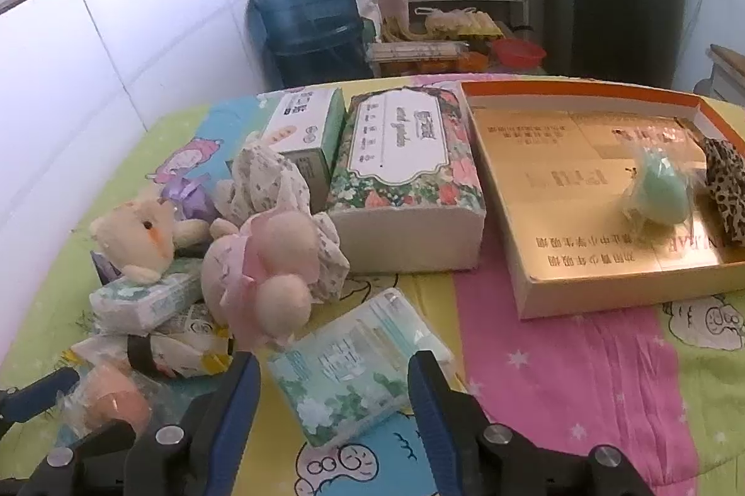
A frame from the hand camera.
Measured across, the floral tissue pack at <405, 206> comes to 0.081m.
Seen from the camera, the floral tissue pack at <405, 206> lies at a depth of 0.189m.
